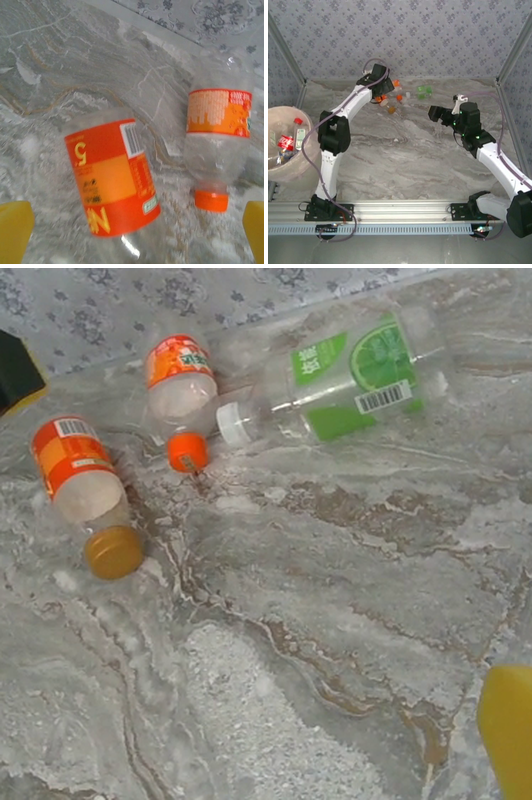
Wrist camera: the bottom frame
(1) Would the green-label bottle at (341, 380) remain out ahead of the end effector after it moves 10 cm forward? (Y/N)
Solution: Y
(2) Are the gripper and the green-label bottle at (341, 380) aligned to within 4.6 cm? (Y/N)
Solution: N
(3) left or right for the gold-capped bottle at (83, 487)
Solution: left
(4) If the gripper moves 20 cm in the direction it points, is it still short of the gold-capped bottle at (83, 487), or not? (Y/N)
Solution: Y
